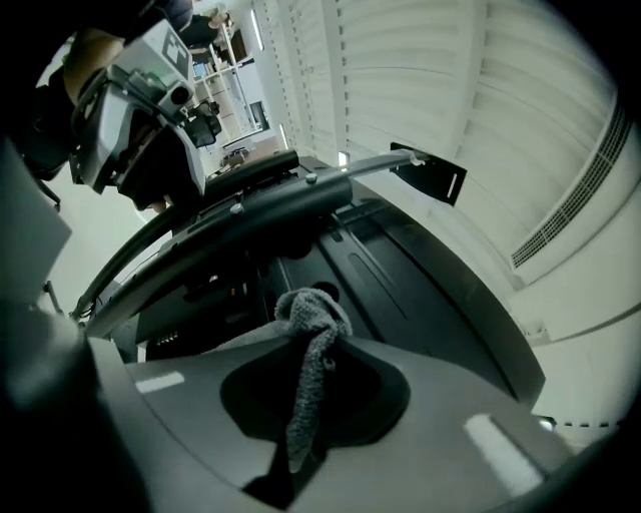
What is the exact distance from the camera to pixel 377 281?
0.136m

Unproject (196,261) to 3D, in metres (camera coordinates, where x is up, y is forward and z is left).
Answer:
(-0.005, 0.143, 0.140)

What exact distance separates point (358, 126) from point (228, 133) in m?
3.857

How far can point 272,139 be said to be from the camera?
4557mm

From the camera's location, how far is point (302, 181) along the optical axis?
0.539ft

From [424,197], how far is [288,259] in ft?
5.577

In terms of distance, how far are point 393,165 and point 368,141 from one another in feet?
6.910

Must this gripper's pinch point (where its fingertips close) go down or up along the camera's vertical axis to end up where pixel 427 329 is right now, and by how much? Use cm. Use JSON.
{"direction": "down", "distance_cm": 4.4}

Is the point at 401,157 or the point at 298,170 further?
the point at 298,170

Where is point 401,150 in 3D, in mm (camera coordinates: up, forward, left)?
(257, 298, -193)

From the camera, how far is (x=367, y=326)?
112mm

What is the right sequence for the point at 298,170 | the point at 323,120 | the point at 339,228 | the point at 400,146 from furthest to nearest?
the point at 323,120
the point at 298,170
the point at 400,146
the point at 339,228

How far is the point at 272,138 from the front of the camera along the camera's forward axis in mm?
4551

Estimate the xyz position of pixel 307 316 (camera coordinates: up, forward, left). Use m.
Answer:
(-0.038, 0.094, 0.009)

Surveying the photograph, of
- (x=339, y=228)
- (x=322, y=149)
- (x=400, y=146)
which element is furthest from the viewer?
(x=322, y=149)

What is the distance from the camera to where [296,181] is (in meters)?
0.165

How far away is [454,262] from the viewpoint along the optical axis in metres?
0.245

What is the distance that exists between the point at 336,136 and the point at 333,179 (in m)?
2.653

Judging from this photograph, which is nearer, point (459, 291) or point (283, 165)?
point (459, 291)

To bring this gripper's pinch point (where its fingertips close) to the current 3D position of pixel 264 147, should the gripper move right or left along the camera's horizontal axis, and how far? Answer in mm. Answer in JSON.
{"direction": "left", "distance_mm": 2045}

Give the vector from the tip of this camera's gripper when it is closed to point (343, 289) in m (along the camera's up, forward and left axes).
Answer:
(0.023, 0.030, -0.027)

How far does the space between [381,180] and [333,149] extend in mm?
1342

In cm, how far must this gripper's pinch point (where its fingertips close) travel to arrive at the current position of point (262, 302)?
5.8

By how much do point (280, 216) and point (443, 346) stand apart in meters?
0.259

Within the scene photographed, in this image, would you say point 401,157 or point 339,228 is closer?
point 339,228

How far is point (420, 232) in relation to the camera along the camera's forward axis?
29.5 centimetres

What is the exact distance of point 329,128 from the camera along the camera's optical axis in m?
2.340
